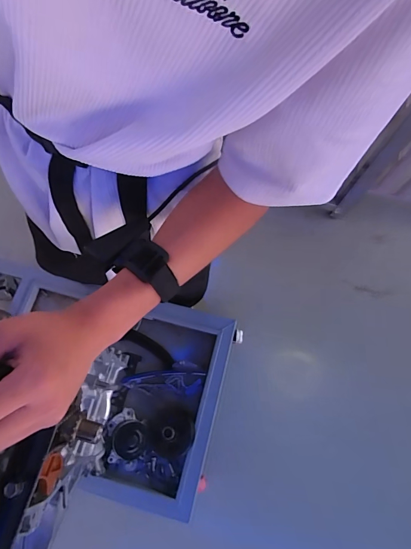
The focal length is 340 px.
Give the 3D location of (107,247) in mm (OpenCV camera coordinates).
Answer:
(-99, -27, 338)

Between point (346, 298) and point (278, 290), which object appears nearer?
point (346, 298)

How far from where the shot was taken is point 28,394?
215 millimetres

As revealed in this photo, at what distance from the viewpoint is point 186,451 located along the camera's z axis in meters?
1.001

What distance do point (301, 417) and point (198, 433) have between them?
23.00 inches

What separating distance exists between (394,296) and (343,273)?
0.234 m

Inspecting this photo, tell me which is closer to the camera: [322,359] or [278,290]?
[322,359]

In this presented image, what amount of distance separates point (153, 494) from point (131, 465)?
0.106 meters

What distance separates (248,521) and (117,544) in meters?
0.670

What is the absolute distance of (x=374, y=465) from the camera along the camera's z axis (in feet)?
3.638

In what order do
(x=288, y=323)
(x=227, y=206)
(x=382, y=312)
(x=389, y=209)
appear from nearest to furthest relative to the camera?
(x=227, y=206) < (x=382, y=312) < (x=389, y=209) < (x=288, y=323)

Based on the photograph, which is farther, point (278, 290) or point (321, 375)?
point (278, 290)

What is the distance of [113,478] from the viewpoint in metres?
1.000

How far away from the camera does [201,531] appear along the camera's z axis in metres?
1.654

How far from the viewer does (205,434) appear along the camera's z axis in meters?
1.044

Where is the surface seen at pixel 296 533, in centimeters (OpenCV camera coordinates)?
(38.1, 109.0, 141.3)

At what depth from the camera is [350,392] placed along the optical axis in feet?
3.907

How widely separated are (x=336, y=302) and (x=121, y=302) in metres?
1.206

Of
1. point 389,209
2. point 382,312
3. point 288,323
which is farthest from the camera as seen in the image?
point 288,323

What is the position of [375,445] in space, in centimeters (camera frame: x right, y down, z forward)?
(55.8, 56.2, 110.2)

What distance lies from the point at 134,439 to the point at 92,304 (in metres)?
0.848

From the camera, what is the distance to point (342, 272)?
1.354 m

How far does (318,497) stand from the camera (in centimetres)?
135.8
